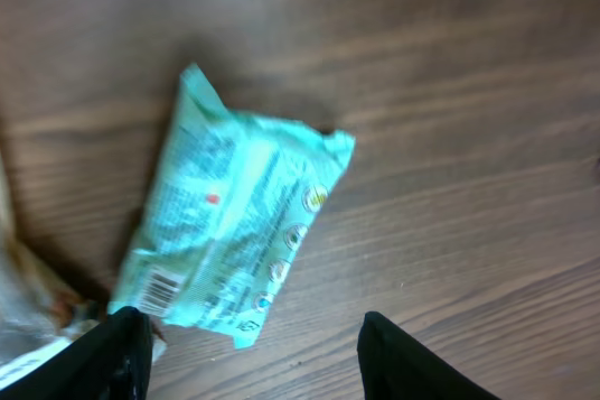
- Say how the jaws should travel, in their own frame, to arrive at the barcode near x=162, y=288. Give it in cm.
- Left by 4.1 cm, then down by 4.0 cm, then forward by 6.3 cm.
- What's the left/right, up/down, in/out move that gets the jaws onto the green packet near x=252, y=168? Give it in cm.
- Right by 0.1 cm, then up by 1.6 cm, then forward by 7.2 cm.
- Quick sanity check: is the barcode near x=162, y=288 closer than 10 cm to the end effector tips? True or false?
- True.
